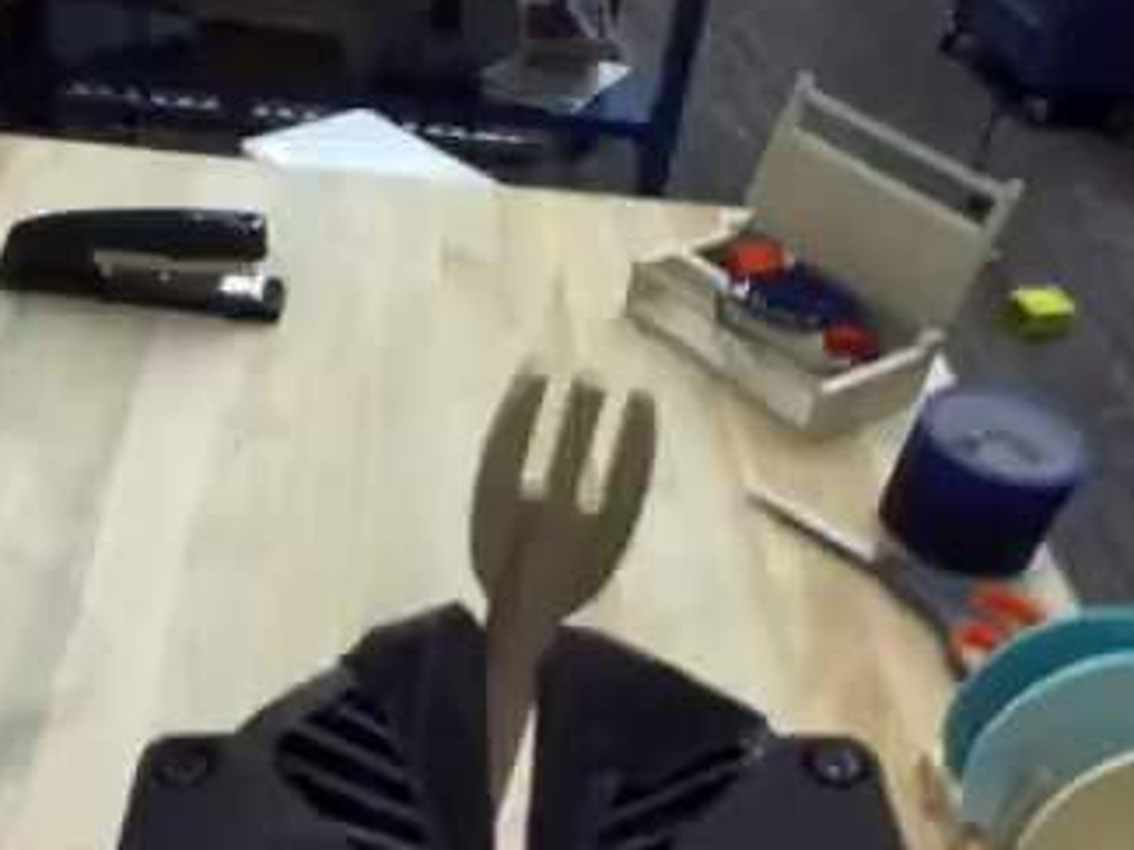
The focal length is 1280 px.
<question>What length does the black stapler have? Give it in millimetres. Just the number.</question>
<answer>155</answer>
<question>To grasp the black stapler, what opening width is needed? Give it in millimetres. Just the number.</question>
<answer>57</answer>
